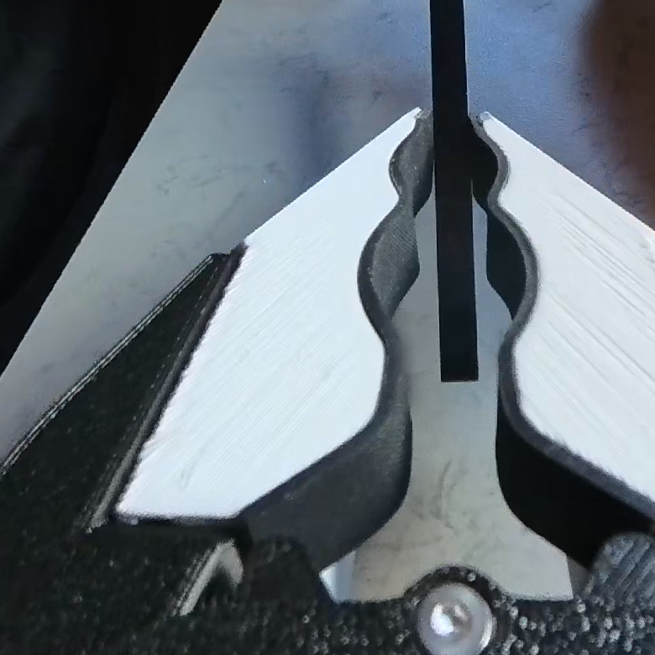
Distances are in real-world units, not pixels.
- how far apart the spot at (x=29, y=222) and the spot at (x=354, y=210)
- Close to 18.6 cm.
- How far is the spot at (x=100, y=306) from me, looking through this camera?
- Around 17.1 cm.
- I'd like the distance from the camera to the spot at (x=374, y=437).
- About 7.4 cm.
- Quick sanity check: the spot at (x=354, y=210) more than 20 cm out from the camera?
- No
